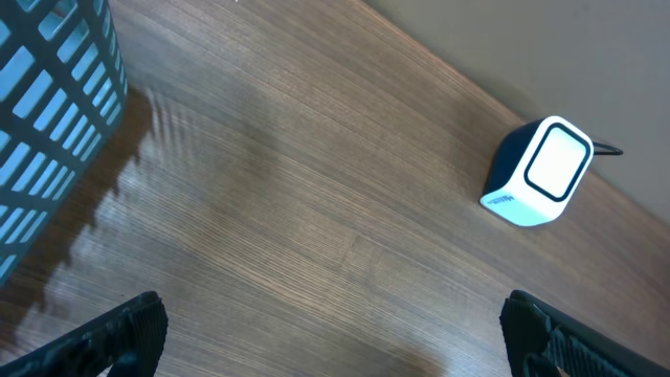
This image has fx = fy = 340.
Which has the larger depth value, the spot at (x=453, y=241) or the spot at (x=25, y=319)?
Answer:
The spot at (x=453, y=241).
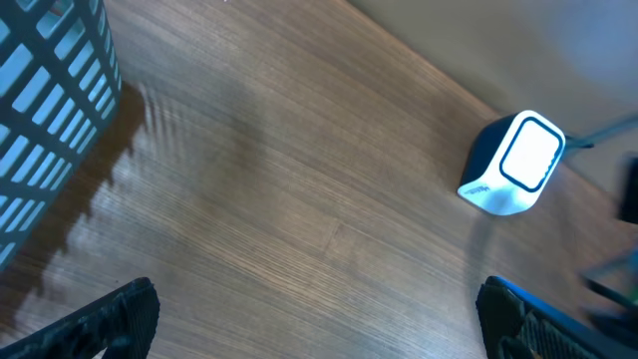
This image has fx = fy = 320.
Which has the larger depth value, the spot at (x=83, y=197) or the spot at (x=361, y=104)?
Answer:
The spot at (x=361, y=104).
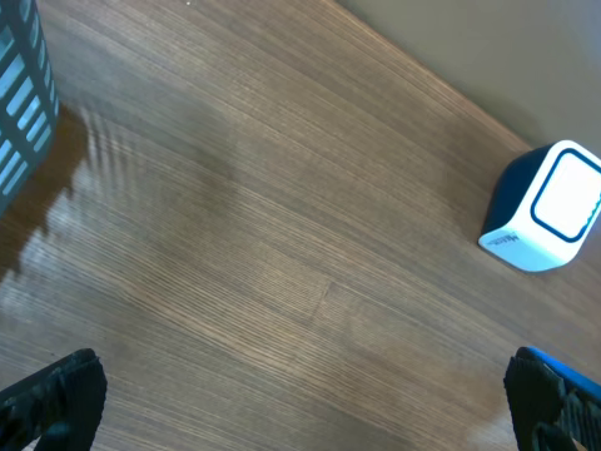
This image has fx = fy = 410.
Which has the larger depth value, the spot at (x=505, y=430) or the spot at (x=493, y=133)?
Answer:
The spot at (x=493, y=133).
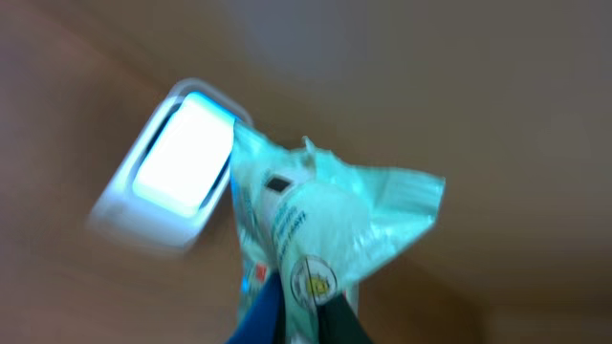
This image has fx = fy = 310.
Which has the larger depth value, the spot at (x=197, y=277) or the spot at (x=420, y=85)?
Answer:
The spot at (x=197, y=277).
